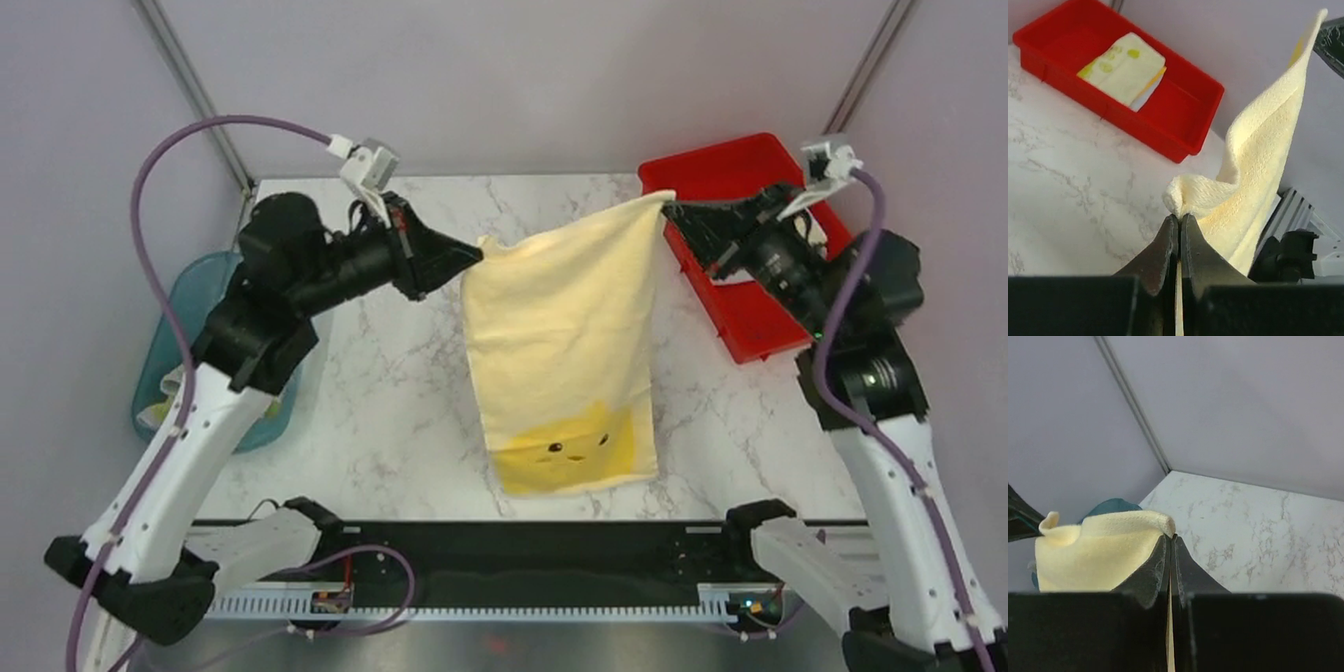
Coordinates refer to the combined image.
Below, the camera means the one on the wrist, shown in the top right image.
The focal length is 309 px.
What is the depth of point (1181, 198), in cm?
14.7
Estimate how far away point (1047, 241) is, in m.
0.506
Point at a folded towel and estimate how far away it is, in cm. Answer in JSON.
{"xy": [1123, 65], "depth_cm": 74.9}
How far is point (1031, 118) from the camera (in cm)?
60.6
